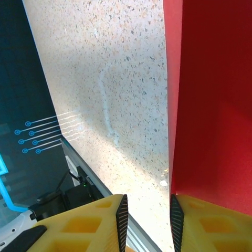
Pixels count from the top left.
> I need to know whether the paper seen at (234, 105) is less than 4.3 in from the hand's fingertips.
Yes
